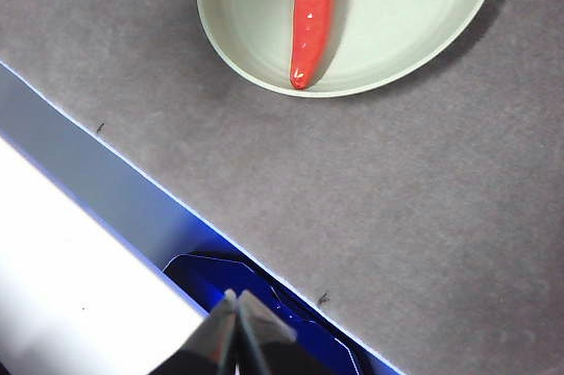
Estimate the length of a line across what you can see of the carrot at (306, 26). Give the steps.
Real size ≈ 2.4 cm
Edge pixels: (293, 25), (328, 30)
Size in pixels = √((328 - 293)² + (30 - 25)²) = 35 px
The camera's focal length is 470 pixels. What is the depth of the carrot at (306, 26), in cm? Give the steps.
Distance = focal length × real size / size in pixels = 470 × 2.4 / 35 = 32.2 cm
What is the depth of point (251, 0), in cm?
35.9
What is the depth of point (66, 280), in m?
0.353
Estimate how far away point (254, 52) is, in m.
0.350
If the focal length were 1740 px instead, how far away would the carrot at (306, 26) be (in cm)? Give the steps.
Distance = focal length × real size / size in pixels = 1740 × 2.4 / 35 = 119.3 cm
